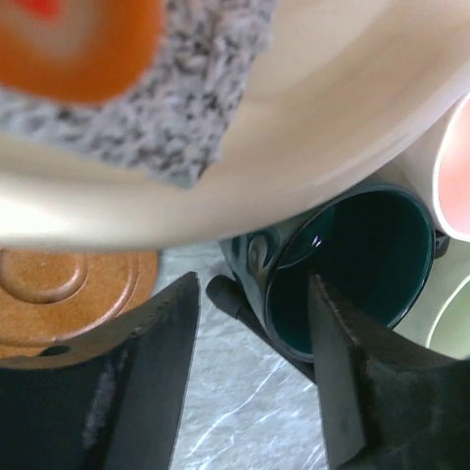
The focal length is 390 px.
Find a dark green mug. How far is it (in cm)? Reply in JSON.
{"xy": [367, 240], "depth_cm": 21.7}
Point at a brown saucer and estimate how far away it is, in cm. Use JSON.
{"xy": [15, 303], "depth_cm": 18.9}
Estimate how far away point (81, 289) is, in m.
0.20
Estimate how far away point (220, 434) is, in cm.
30.3
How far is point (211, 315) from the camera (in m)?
0.25
